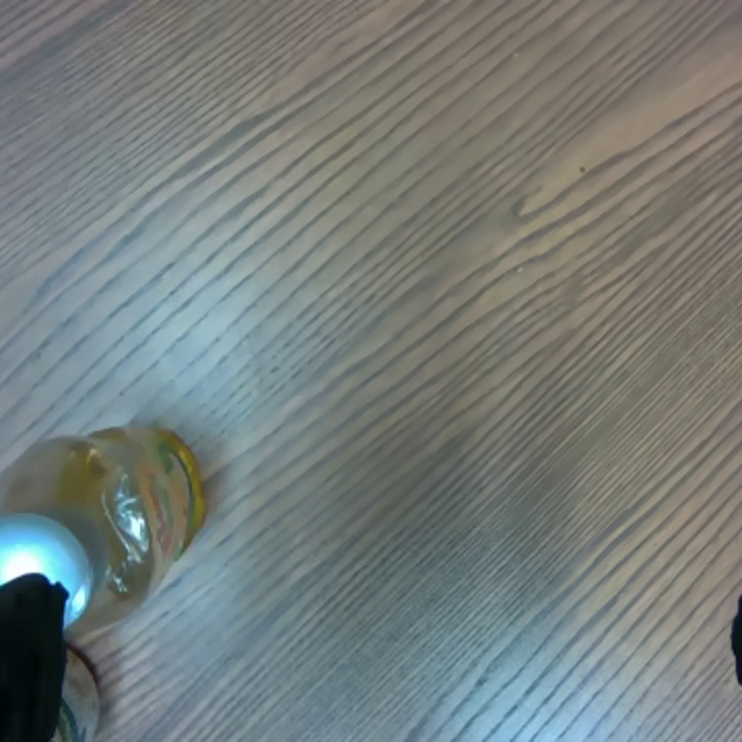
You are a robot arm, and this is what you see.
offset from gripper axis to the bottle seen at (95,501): Left by 92 millimetres, down by 43 millimetres.
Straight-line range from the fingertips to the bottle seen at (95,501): 133 millimetres.
